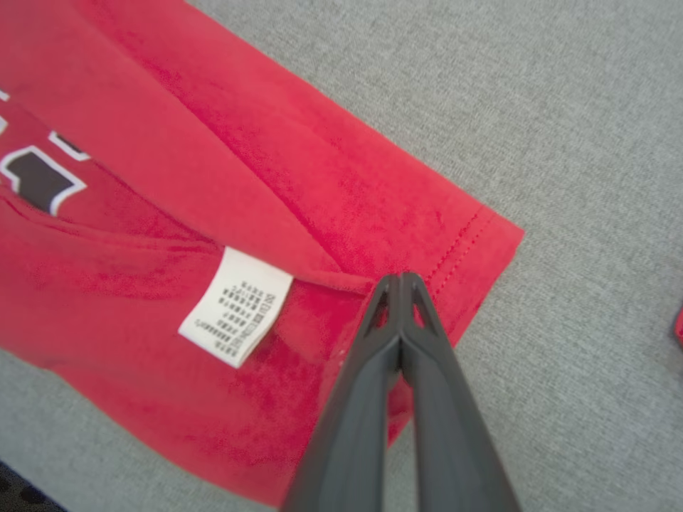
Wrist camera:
[INFO] point (257, 145) camera distance: 5.1 inches
[INFO] camera-to-point (374, 207) distance: 4.9 inches
[INFO] nearest to cam (point (453, 397)|point (246, 242)): point (453, 397)
[INFO] point (140, 274) z-depth: 5.1 inches
[INFO] point (452, 49) observed depth: 5.6 inches
[INFO] 3D dist point (452, 49) to point (140, 274): 5.9 inches
